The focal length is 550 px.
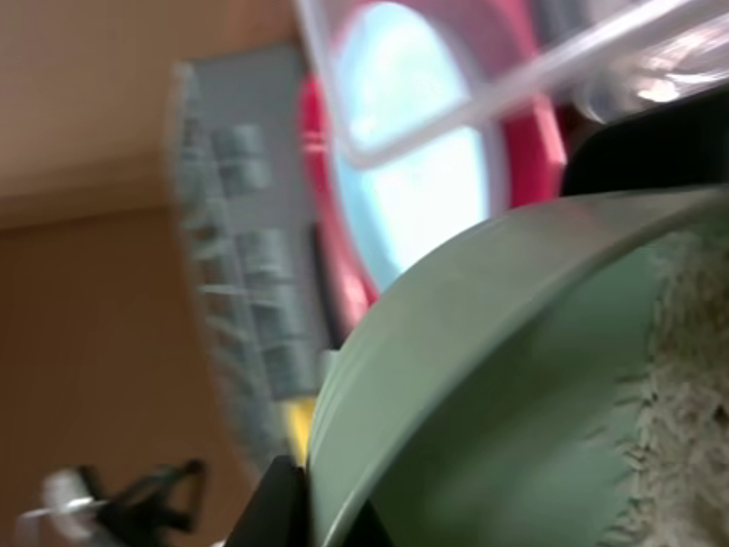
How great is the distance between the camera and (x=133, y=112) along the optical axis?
0.814 meters

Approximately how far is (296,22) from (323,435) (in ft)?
1.510

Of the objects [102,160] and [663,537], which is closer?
[663,537]

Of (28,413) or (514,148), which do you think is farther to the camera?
(28,413)

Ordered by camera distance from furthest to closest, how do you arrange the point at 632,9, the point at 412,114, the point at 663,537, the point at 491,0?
the point at 412,114 > the point at 491,0 > the point at 632,9 > the point at 663,537

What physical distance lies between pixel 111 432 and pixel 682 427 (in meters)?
1.082

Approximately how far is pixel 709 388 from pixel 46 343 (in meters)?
1.116

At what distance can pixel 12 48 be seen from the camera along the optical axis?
0.604 meters

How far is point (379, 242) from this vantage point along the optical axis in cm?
39.5

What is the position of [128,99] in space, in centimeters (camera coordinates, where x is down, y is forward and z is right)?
(-25.4, 77.3, -34.4)

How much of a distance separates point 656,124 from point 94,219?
1.089 m

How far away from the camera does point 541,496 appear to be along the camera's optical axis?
0.133m

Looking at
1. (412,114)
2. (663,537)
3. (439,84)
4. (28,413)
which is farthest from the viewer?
(28,413)

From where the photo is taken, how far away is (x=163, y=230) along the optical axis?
1095 millimetres

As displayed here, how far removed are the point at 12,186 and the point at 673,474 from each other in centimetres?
108.0

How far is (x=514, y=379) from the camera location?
0.394 feet

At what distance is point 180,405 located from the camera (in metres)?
1.054

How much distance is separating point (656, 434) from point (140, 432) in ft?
3.496

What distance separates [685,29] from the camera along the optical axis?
169 mm

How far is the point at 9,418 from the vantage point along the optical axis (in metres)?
0.962

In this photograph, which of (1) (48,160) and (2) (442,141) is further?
(1) (48,160)

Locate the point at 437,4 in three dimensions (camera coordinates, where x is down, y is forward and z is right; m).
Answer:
(-0.126, 0.263, 0.034)

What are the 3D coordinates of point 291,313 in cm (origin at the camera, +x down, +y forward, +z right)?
(3.6, 49.6, -6.7)
